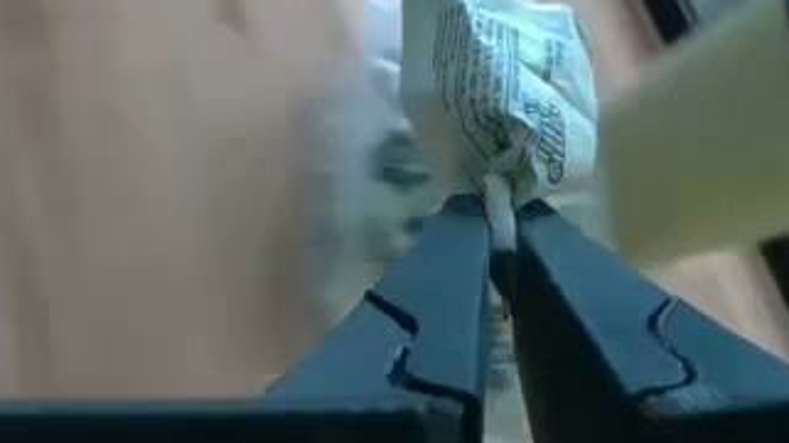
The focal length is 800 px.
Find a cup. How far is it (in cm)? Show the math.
Location: (773, 141)
Endpoints: (741, 2), (787, 229)
Size in the image = √((787 - 741)² + (229 - 2)²) = 232 px
Physical size ≈ 8.6 cm
Distance = focal length × physical size / size in the image = 800 × 8.6 / 232 = 29.7 cm
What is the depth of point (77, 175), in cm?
20.9
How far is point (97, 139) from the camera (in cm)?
21.7
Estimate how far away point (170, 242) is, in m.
0.218
